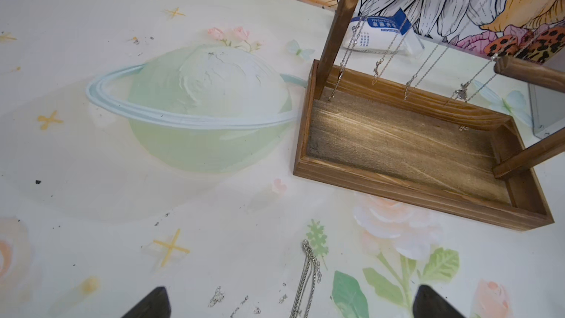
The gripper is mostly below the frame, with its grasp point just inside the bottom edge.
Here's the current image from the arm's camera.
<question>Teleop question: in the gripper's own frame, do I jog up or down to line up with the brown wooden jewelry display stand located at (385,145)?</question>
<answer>Down</answer>
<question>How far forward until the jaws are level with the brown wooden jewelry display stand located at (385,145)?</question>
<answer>24.5 centimeters</answer>
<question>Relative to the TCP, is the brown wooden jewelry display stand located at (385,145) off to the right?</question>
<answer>Yes</answer>
